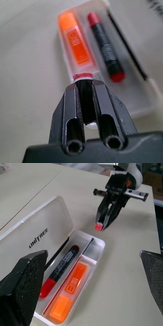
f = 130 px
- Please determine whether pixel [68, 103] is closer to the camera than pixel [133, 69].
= Yes.
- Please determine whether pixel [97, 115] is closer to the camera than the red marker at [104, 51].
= Yes.
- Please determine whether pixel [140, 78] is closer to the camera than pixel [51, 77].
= Yes.
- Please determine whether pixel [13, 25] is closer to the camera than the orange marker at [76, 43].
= No.
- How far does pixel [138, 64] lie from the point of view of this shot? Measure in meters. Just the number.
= 0.174
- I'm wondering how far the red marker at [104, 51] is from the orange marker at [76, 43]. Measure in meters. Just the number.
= 0.045
